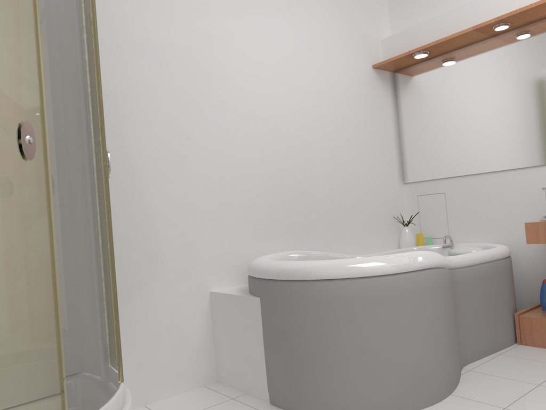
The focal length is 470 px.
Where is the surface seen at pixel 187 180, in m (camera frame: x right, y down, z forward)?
(-0.46, -0.13, 2.53)

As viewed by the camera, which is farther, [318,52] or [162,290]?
[318,52]

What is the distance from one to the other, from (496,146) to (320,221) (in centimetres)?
128

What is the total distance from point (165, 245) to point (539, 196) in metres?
2.31

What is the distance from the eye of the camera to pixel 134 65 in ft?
7.84

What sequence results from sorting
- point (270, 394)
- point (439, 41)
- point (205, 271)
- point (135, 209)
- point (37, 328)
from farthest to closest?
point (439, 41) → point (205, 271) → point (135, 209) → point (270, 394) → point (37, 328)

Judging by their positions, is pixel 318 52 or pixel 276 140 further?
pixel 318 52

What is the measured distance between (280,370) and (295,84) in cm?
181

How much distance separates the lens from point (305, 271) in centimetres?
202

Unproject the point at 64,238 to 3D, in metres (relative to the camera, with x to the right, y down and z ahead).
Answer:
(-0.93, 0.15, 2.11)

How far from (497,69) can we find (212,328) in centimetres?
246

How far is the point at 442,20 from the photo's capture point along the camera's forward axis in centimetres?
327

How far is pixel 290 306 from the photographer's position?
206cm

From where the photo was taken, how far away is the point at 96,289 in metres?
1.95

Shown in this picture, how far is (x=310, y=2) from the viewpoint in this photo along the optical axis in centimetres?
322

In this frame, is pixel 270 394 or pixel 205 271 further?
pixel 205 271

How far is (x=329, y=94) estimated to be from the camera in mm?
3273

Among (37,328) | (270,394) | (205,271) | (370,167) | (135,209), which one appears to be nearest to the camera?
(37,328)

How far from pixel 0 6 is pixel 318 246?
7.39 ft

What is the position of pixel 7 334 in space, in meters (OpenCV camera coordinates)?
(-0.67, 0.33, 1.20)

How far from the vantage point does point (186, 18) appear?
2604 millimetres

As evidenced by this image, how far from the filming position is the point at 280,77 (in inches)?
118

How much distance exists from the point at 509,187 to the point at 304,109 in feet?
4.73
